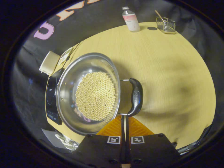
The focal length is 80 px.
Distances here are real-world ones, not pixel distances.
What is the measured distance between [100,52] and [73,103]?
28.6cm

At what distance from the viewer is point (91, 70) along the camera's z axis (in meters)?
0.281

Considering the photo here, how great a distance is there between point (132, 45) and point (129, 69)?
13.7 cm

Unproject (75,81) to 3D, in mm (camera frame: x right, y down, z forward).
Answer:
(-160, -13, 302)

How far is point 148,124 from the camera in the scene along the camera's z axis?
0.506 ft

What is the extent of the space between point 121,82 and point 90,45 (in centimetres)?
36.7

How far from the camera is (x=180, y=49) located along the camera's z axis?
6.46 inches

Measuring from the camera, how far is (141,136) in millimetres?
67

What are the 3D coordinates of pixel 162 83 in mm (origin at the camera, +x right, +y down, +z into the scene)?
(139, -3, 171)

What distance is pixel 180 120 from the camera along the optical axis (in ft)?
0.368

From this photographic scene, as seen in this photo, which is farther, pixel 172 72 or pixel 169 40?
pixel 169 40

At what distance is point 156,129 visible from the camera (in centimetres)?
13.8

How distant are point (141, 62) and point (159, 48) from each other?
0.106m

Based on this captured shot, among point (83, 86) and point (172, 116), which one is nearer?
point (172, 116)

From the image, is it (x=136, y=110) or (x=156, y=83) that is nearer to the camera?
(x=136, y=110)

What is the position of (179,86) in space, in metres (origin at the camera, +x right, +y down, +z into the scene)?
(0.185, 0.007, 0.144)

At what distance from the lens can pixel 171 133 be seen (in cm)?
11.0

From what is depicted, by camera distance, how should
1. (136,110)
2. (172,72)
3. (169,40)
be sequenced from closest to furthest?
1. (136,110)
2. (172,72)
3. (169,40)

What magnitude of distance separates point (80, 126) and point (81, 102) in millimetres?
109

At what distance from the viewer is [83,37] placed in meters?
0.471

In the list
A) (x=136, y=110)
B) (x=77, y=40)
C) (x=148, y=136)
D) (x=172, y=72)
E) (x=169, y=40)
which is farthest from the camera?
(x=77, y=40)

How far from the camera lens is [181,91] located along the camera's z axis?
0.453 feet

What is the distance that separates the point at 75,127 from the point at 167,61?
398mm
